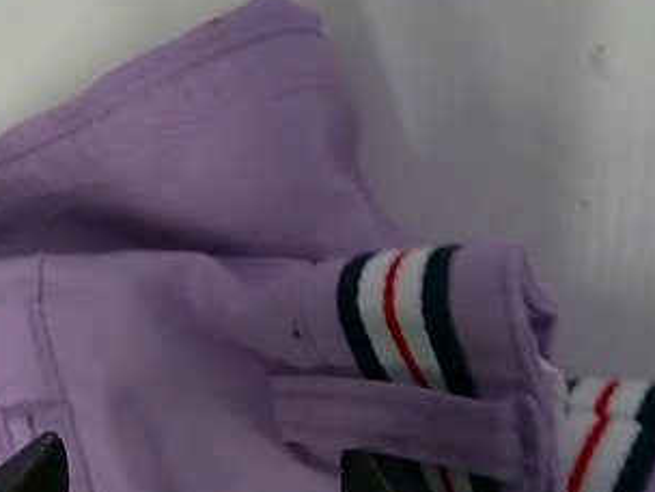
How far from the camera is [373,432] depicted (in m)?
0.145

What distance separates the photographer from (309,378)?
15.2 centimetres

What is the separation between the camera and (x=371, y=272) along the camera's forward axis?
0.141m

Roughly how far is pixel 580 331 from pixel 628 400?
0.040 m

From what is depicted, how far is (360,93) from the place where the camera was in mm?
198

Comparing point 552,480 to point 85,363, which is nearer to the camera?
point 552,480

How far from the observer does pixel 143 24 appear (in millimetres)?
212

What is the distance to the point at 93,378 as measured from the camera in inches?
6.49

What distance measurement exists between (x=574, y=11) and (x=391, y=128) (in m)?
0.043

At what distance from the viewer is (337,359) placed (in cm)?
14.6

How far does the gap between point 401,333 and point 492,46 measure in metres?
0.078

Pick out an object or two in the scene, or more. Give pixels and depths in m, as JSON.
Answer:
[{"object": "trousers", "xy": [171, 266], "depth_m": 0.162}]

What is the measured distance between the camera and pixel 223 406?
163 mm

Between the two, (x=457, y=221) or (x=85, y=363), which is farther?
(x=457, y=221)

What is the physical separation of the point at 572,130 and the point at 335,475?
8.6cm

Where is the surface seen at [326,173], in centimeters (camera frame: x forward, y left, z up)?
(17.3, 0.1, 1.4)

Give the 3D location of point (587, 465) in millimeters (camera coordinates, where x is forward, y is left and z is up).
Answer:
(146, -44, -37)

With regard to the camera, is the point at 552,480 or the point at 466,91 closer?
the point at 552,480
